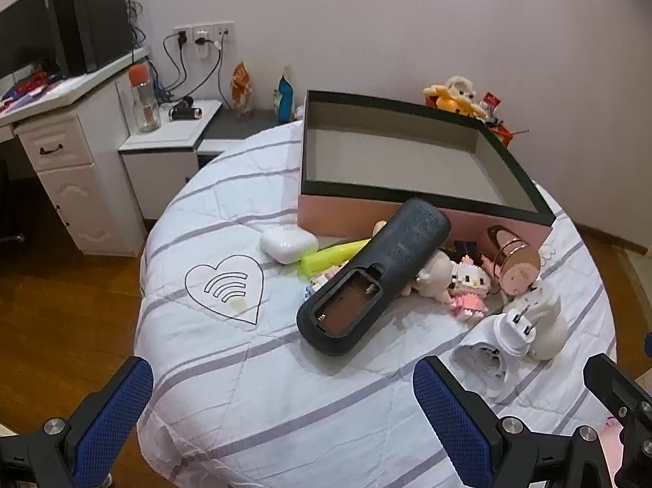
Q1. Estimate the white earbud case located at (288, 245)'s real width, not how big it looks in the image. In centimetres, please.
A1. About 5.0 cm.

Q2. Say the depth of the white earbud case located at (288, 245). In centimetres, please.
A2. About 26.0 cm.

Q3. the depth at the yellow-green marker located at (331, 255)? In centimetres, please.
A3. About 25.7 cm.

